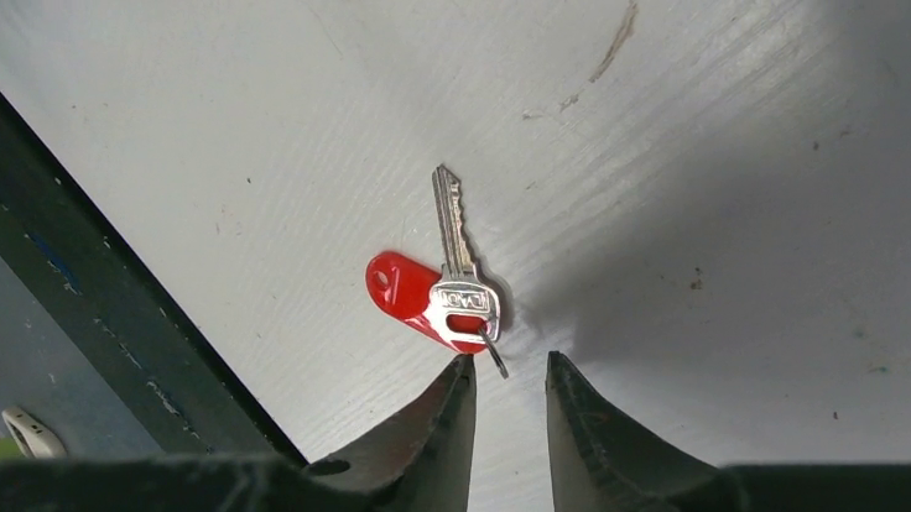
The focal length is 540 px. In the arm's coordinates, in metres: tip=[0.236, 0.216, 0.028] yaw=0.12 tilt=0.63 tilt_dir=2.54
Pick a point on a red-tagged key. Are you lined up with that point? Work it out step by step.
Red-tagged key: pixel (399, 278)
Going straight down, the gripper lands at: (531, 343)
Gap right in the image ≈ -0.046 m
Gap up in the image ≈ 0.013 m
Image right, in the arm's axes = (cos(yaw), sin(yaw)) = (cos(0.12), sin(0.12)) = (0.993, 0.120)
Image up, in the arm's axes = (-sin(yaw), cos(yaw)) = (-0.120, 0.993)
Move = gap right × image right + gap up × image up = -0.046 × (0.993, 0.120) + 0.013 × (-0.120, 0.993) = (-0.047, 0.007) m
Goal = tip + move = (0.236, 0.216) + (-0.047, 0.007) = (0.189, 0.223) m
Distance to move = √((-0.047)² + 0.007²) = 0.048 m
Lined up (within 0.02 m)? 0.048 ≥ 0.02, so no
